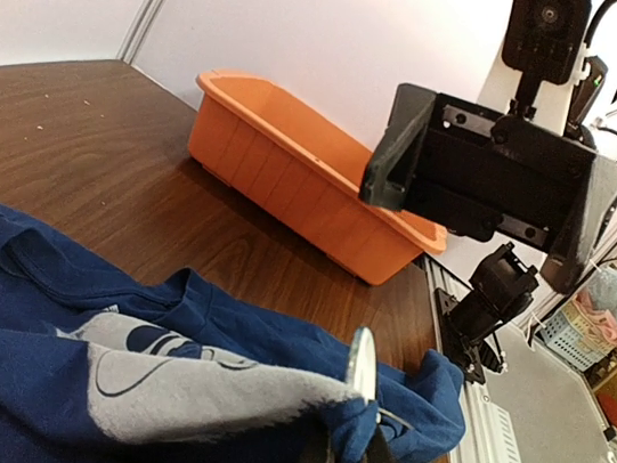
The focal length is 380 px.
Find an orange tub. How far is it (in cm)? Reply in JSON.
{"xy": [258, 139], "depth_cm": 42.1}
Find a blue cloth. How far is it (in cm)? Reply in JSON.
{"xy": [38, 445], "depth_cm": 11.1}
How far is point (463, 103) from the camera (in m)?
0.193
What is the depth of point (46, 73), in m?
0.395
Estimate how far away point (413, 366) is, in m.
0.420
